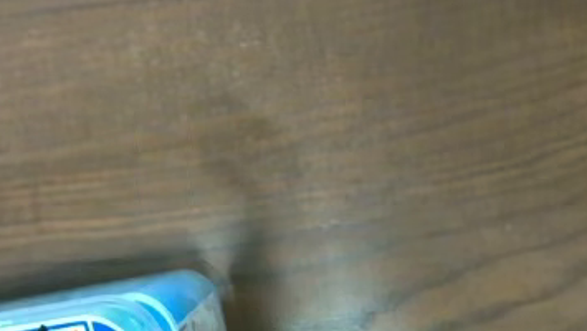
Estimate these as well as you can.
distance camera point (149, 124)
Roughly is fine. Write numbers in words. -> two hundred eighty-two millimetres
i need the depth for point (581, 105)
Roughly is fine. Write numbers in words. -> two hundred forty-three millimetres
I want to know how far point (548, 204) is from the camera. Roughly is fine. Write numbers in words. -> two hundred forty-seven millimetres
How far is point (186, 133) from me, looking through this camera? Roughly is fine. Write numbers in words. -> two hundred seventy-nine millimetres
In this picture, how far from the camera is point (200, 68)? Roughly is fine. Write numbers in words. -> two hundred seventy-six millimetres
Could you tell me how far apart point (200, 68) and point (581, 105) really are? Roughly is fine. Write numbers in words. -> one hundred eighty-six millimetres
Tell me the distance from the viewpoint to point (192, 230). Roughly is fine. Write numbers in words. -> two hundred eighty millimetres
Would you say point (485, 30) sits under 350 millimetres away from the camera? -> yep
